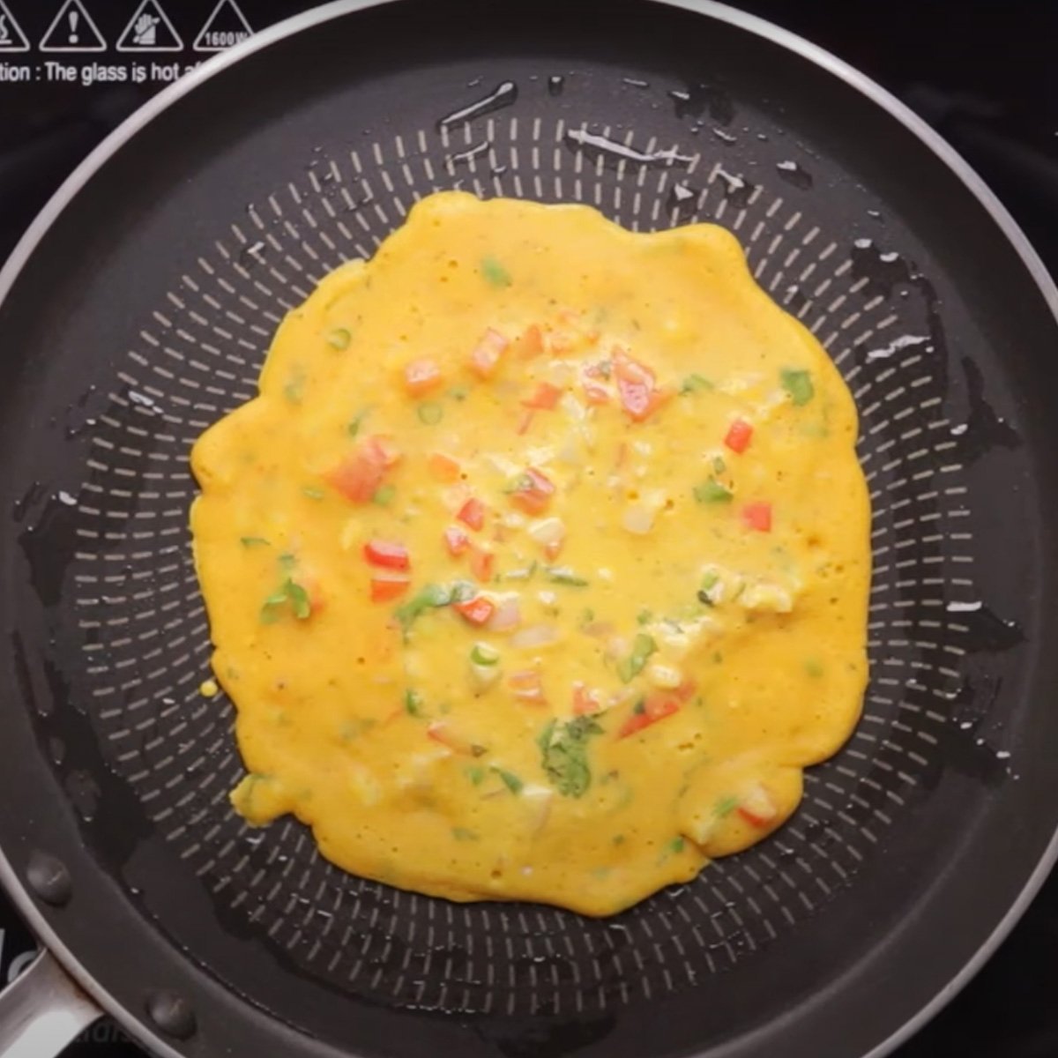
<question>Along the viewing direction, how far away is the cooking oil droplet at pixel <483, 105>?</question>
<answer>The distance between the lens and the cooking oil droplet at pixel <483, 105> is 48.1 centimeters.</answer>
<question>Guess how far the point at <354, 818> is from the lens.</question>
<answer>From where the picture was taken, the point at <354, 818> is about 46.9 centimeters away.</answer>
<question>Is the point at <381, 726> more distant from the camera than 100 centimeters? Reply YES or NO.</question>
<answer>NO.</answer>
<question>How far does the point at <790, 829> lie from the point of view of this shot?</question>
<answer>From where the picture was taken, the point at <790, 829> is about 47.5 centimeters away.</answer>
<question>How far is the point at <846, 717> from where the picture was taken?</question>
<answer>By my estimate, the point at <846, 717> is 46.9 centimeters from the camera.</answer>
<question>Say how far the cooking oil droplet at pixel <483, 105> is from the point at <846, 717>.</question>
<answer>Measured point to point, the cooking oil droplet at pixel <483, 105> and the point at <846, 717> are 16.7 centimeters apart.</answer>
